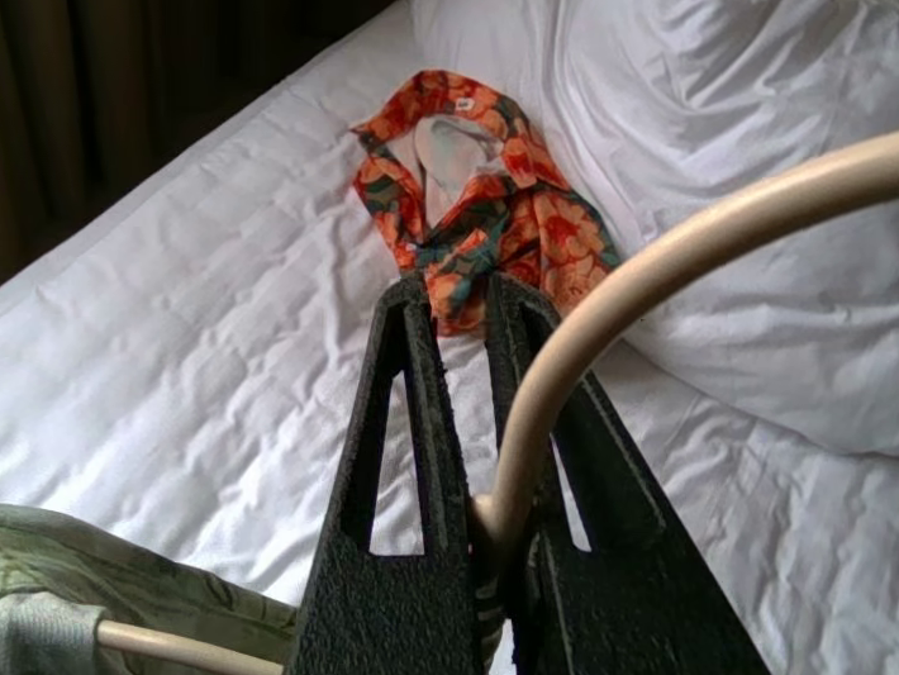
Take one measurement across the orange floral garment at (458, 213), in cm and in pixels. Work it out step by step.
Physical size ~ 21.7 cm
Edge pixels: (394, 253), (550, 157)
Size in the image = sqrt((550 - 394)**2 + (253 - 157)**2) = 183 px
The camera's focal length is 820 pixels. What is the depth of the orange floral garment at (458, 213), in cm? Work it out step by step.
Depth = focal length * physical size / size in the image = 820 * 21.7 / 183 = 97.2 cm
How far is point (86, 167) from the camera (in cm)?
174.7
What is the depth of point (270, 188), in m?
1.018
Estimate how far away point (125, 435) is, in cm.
78.3
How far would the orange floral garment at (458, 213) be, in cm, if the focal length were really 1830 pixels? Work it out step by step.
Depth = focal length * physical size / size in the image = 1830 * 21.7 / 183 = 217.0 cm
